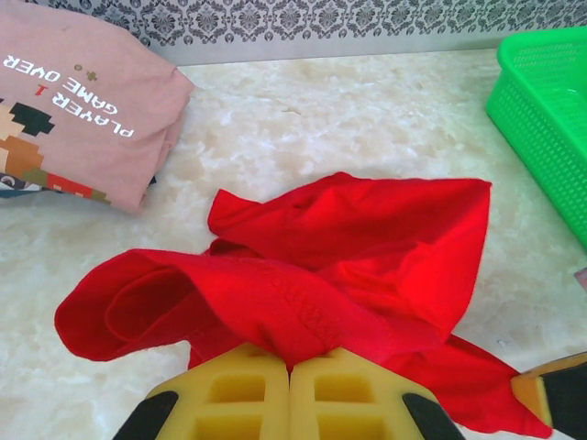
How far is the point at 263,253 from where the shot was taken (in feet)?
1.24

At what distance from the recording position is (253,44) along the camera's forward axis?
549 mm

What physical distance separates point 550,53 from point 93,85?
0.65 metres

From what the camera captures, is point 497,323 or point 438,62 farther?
point 438,62

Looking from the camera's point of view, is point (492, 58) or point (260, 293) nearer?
point (260, 293)

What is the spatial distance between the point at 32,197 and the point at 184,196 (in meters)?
0.17

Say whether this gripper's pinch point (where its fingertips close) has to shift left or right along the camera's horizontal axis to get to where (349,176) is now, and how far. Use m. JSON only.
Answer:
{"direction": "right", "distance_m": 0.078}

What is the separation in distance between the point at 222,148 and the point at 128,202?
0.15 m

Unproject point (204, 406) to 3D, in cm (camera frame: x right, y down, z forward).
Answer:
(-1.4, 3.1, 6.0)

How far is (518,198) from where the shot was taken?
1.634ft

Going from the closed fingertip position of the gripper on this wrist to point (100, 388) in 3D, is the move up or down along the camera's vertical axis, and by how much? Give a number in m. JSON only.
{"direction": "down", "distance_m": 0.121}

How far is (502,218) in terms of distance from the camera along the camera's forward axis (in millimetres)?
479

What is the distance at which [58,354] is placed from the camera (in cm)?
34.5

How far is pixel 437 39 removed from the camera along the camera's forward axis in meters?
0.62

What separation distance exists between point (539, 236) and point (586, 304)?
9.4cm

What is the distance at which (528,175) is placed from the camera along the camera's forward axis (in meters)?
0.52

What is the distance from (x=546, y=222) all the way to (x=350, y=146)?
0.930ft

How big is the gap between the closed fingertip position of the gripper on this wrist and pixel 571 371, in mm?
259

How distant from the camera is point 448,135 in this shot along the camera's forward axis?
1.781ft

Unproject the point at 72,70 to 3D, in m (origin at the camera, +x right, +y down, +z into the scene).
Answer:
(-0.224, -0.159, 0.372)

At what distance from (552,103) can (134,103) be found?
0.65 metres

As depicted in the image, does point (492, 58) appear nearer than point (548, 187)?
No

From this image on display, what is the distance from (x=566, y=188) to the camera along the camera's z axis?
0.46m

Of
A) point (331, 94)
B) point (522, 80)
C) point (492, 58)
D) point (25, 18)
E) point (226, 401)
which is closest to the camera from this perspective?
point (226, 401)

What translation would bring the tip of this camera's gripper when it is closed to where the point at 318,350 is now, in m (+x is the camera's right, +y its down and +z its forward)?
(0.006, -0.006, -0.014)

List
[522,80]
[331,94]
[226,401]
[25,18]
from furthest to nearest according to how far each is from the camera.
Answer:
[331,94] > [522,80] > [25,18] > [226,401]

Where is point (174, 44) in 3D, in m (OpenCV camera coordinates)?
(-0.164, -0.260, 0.521)
